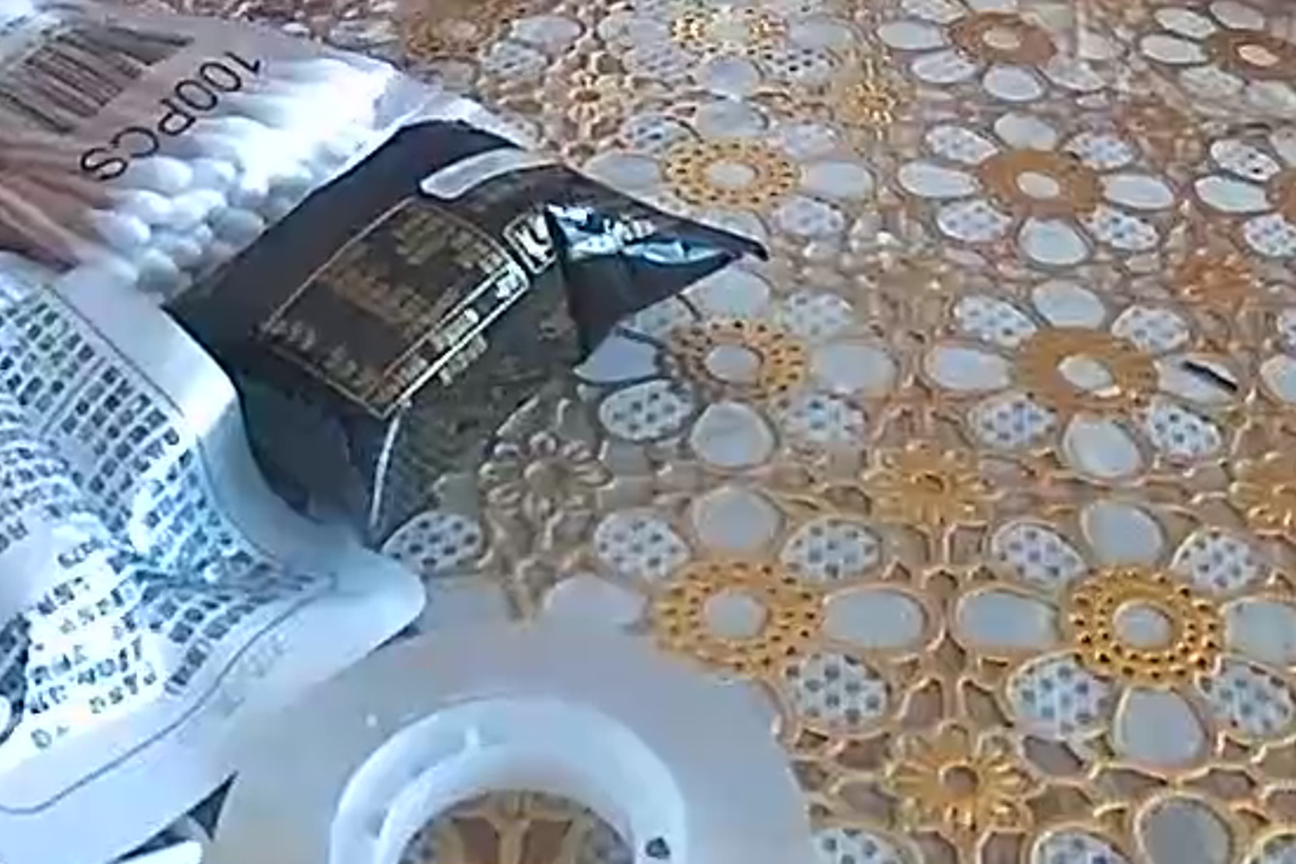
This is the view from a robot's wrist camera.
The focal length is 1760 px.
Prompt: Give your best guess for how wide the black packet at (430, 290) is.
Response: 39mm

Prompt: Give me the depth of the black packet at (430, 290).
Response: 211mm

